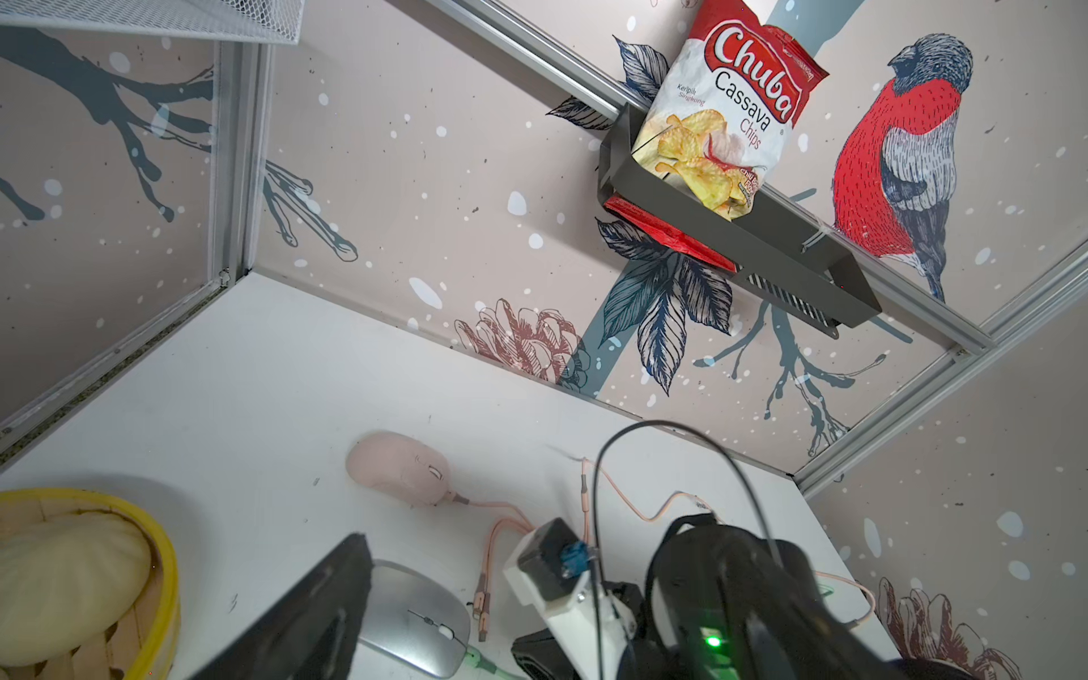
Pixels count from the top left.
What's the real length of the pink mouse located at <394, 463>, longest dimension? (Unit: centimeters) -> I'd put the pink mouse located at <394, 463> at 11.0 centimeters.
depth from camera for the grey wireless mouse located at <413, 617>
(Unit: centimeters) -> Close to 34.0 centimeters.
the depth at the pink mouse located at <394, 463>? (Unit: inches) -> 15.9 inches or so.
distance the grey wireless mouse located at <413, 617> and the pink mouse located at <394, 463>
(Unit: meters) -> Roughly 0.132 meters.
